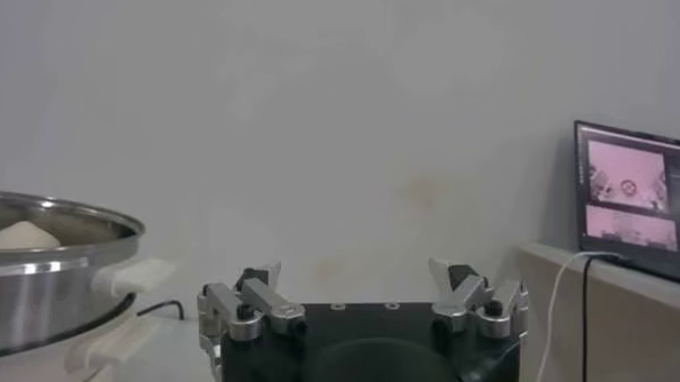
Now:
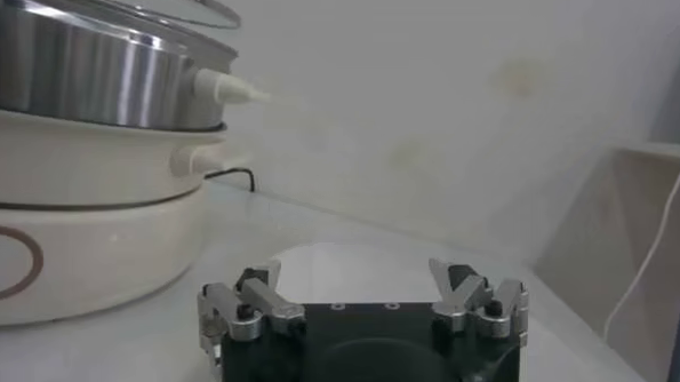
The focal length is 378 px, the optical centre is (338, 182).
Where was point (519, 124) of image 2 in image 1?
[431, 231]
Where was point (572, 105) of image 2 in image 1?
[474, 212]
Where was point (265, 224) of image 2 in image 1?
[192, 362]
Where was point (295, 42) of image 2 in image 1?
[222, 172]
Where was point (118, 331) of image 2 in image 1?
out of view
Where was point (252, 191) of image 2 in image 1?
[182, 320]
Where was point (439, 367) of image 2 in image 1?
on the gripper
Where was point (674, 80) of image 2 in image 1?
[553, 185]
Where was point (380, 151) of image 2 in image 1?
[307, 267]
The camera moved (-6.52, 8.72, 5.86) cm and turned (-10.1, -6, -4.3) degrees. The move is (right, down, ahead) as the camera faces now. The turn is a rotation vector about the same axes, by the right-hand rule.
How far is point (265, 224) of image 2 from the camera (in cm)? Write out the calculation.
Match in image 1: (192, 362)
Lens distortion: small
With the camera's turn undone = (192, 362) rotated by (10.1, 6, 4.3) degrees = (234, 273)
Disparity in y = 273 - 224 = 49 px
Pixels from centre = 273 - 182 = 91 px
Depth = (focal length * move down - pixels from centre * move ahead) / disparity = (378 * 8.72 - 91 * 5.86) / 49 = (3296.16 - 533.26) / 49 = 2762.9 / 49 = 56.4 cm
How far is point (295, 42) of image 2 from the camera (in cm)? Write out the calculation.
Match in image 1: (222, 172)
Lens distortion: small
With the camera's turn undone = (222, 172) rotated by (10.1, 6, 4.3) degrees = (266, 98)
Disparity in y = 98 - 42 = 56 px
Pixels from centre = 98 - 182 = -84 px
Depth = (focal length * move down - pixels from centre * move ahead) / disparity = (378 * 8.72 - (-84) * 5.86) / 56 = (3296.16 - (-492.24)) / 56 = 3788.4 / 56 = 67.7 cm
